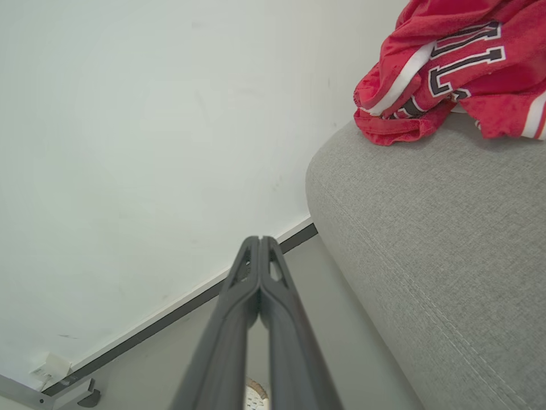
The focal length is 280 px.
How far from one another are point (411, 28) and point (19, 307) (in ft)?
3.710

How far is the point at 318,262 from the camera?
761 millimetres

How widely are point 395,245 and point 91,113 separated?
65.3cm

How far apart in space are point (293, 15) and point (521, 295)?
0.626 meters

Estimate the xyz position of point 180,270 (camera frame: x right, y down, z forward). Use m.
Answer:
(-0.282, 0.197, 0.811)

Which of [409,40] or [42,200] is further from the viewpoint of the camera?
[42,200]

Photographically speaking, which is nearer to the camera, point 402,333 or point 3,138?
point 402,333

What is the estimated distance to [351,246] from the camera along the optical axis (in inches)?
12.24

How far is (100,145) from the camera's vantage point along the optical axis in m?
0.622

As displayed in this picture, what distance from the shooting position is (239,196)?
0.743 m

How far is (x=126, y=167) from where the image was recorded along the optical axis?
0.654 meters

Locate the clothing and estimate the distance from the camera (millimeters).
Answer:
(468,69), 228 millimeters

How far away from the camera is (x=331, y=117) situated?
69.8 cm

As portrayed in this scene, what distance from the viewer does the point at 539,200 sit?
0.180 m

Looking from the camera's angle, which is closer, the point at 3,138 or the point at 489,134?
the point at 489,134

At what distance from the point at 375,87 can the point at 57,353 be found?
1.209 metres

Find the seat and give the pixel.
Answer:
(468, 238)

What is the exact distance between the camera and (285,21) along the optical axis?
1.930ft

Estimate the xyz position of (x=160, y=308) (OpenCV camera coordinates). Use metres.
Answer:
(-0.371, 0.340, 0.863)
